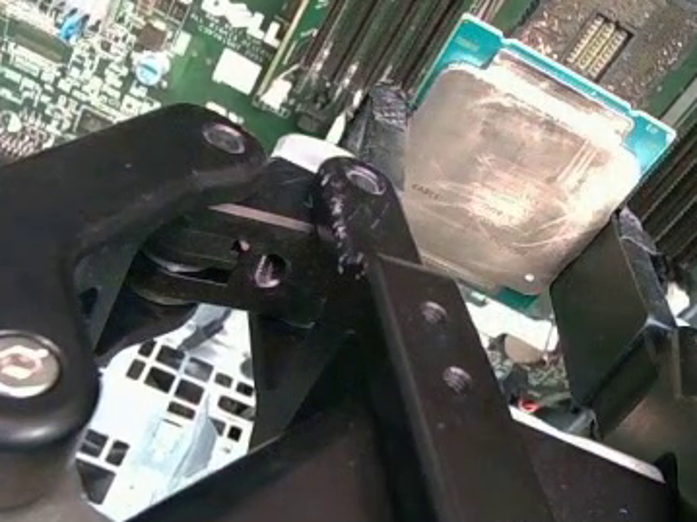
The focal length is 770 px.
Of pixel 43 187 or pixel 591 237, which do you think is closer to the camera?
pixel 43 187

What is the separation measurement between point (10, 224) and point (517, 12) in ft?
0.615

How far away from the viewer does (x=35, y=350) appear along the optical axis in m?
0.066

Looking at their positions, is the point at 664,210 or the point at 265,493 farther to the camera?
the point at 664,210

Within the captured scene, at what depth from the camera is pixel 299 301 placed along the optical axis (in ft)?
0.364

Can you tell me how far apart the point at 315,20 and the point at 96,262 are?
6.21 inches

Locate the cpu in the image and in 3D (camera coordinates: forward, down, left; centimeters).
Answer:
[517,173], at (13.7, -1.6, -3.1)

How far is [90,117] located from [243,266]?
0.626 ft

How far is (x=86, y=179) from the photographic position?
0.287 feet

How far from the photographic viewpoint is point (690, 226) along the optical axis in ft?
0.863

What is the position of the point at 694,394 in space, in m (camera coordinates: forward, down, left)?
(0.102, 0.019, -0.047)

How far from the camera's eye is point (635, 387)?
0.116 metres

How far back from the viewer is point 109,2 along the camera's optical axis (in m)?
0.240

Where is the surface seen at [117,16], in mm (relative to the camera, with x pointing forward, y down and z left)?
(251, -78, 73)

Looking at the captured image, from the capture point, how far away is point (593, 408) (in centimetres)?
12.4

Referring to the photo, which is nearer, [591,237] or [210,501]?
[210,501]

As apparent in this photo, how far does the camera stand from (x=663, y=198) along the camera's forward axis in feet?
0.854

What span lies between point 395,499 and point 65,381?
0.030m
